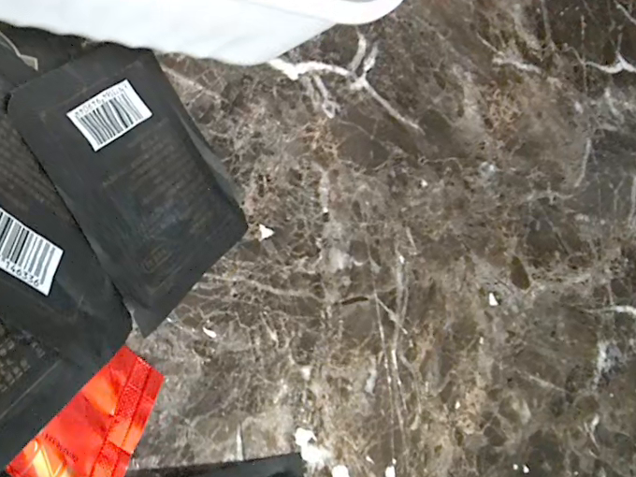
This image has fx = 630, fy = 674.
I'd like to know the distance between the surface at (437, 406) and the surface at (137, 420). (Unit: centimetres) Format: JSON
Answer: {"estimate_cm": 16.3}
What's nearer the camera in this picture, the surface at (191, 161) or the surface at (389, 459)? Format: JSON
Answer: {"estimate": "surface at (191, 161)"}
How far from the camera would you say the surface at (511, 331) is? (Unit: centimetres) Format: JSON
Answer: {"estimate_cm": 37.8}
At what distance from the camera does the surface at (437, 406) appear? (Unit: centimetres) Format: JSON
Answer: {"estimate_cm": 32.6}
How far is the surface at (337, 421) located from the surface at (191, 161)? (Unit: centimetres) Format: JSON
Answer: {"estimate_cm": 12.0}
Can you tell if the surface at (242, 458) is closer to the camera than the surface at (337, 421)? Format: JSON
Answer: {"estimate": true}
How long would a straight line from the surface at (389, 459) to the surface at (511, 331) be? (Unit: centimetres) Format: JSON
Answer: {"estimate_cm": 11.3}
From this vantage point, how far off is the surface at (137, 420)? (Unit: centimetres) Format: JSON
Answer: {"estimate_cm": 20.6}
